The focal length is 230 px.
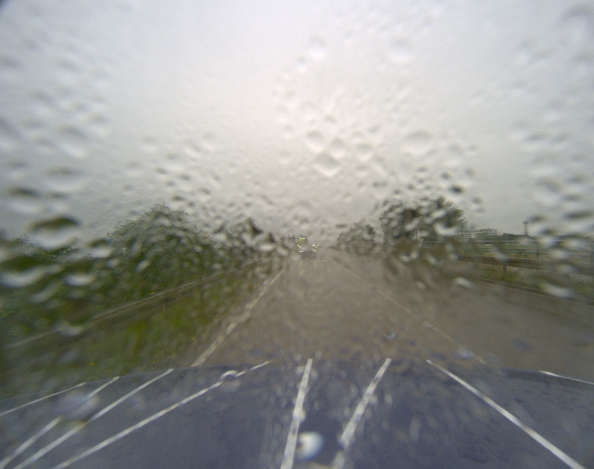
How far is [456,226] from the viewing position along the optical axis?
20311 millimetres

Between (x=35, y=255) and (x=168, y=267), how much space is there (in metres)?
3.89

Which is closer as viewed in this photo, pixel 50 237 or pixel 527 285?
pixel 527 285

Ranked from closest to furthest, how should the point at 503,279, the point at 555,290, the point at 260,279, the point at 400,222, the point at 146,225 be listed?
the point at 555,290 < the point at 503,279 < the point at 260,279 < the point at 146,225 < the point at 400,222

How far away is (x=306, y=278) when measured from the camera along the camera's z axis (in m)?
10.7

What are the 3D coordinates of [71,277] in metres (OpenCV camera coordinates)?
(-7.48, 1.46, 8.19)

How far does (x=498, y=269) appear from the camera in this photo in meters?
8.53

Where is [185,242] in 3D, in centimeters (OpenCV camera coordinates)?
(-610, 48, 1323)

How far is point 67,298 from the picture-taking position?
725 cm

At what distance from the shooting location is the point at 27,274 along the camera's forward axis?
6.81 meters

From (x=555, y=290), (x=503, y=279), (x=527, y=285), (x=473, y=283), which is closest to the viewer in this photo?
(x=555, y=290)

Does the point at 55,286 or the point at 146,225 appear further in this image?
the point at 146,225

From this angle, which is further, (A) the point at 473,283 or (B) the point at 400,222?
(B) the point at 400,222

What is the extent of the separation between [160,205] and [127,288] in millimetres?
4848

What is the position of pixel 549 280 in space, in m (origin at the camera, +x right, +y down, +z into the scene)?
(7.52, 1.36, 6.39)

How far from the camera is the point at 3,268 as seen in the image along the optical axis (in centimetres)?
741

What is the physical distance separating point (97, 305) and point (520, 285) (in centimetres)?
1474

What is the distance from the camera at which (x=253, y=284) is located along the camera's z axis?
31.2ft

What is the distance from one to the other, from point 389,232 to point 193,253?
92.6 ft

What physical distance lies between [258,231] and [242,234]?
3002 millimetres

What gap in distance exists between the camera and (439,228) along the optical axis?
2194cm

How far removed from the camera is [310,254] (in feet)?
74.9

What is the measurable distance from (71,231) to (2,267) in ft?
5.80
